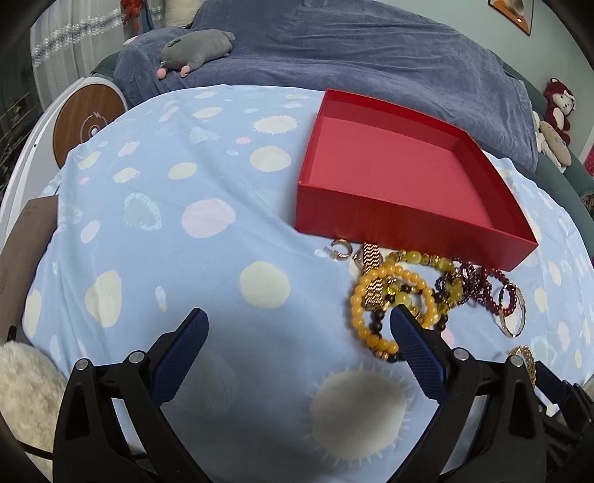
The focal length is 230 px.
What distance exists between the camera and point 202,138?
0.836ft

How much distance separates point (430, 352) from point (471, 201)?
9.87 inches

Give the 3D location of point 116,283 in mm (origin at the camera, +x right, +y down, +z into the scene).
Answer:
(-141, 33, 135)

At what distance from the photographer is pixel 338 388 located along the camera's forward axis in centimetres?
11.2

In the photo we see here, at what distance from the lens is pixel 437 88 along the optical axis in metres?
0.81

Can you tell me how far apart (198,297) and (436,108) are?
102.8 cm

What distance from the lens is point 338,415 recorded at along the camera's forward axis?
0.10 m

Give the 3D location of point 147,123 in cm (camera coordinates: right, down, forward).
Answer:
(-26.9, -21.2, 30.6)

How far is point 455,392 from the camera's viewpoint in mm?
45

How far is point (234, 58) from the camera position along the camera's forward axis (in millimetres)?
815

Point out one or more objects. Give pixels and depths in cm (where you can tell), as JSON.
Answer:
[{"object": "grey plush toy", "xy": [196, 48]}, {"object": "dark blue blanket", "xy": [371, 48]}, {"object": "red box", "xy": [371, 222], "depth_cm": 15.5}, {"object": "yellow bead bracelet", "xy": [362, 297]}, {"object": "cream fluffy rug", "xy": [26, 389]}]

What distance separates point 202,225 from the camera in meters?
0.17

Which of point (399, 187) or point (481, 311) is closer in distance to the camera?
point (481, 311)

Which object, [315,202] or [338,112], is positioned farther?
[338,112]

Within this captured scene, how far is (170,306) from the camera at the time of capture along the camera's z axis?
0.434 feet

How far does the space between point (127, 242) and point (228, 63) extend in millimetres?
990

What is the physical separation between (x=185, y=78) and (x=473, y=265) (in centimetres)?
112.1
